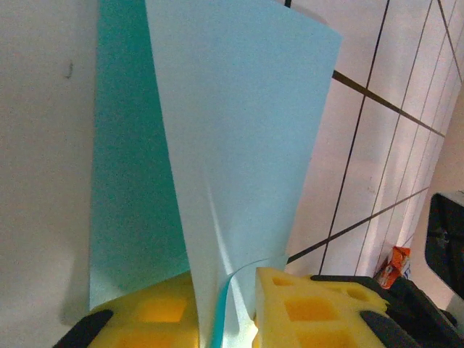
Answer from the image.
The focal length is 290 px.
Gripper direction (vertical, image) to get closer to the paper located at (243, 67): up.
Carrying the orange-red snack packet located at (396, 267) to the paper located at (243, 67) means a horizontal move to the left in the frame.
For the paper located at (243, 67) versus the orange-red snack packet located at (396, 267) in the camera frame, the vertical direction is up.
the depth move for the orange-red snack packet located at (396, 267) to reach the paper located at (243, 67), relative to the camera, is closer
